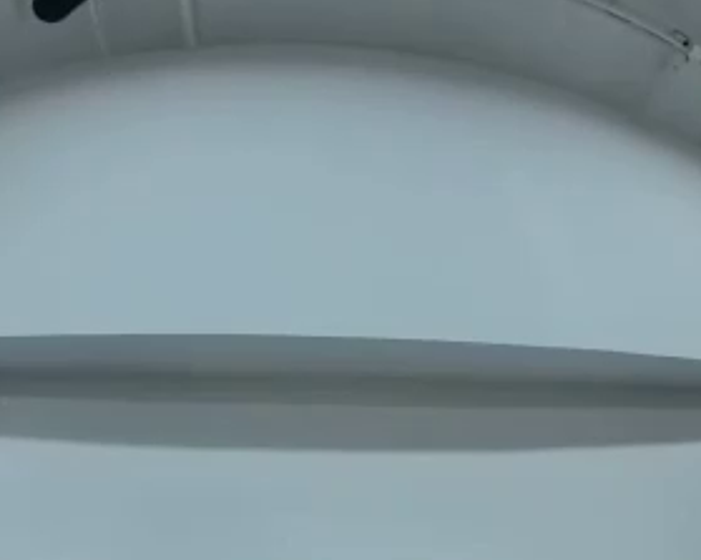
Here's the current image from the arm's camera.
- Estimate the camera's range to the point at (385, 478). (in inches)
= 24.7
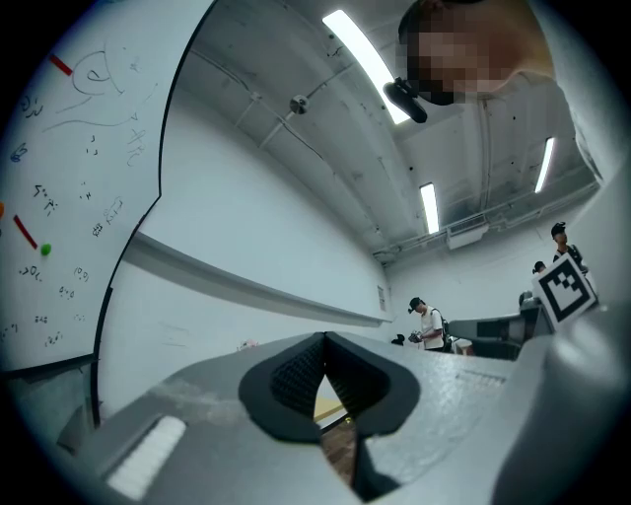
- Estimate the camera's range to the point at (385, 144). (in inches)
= 65.2
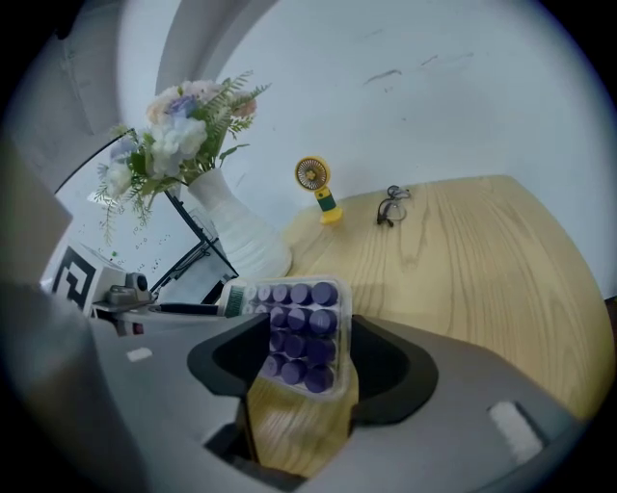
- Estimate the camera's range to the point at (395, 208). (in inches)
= 9.6
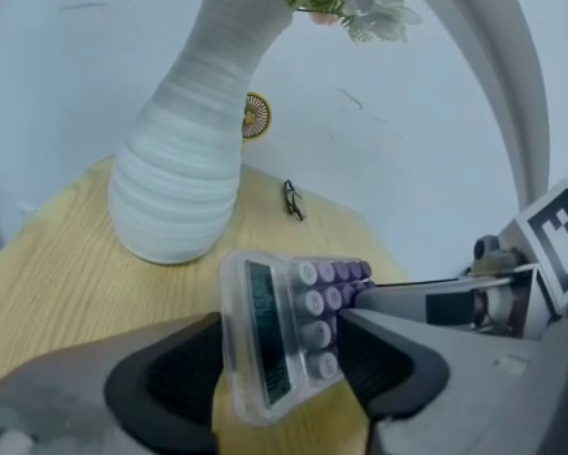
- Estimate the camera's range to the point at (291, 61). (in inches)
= 12.0
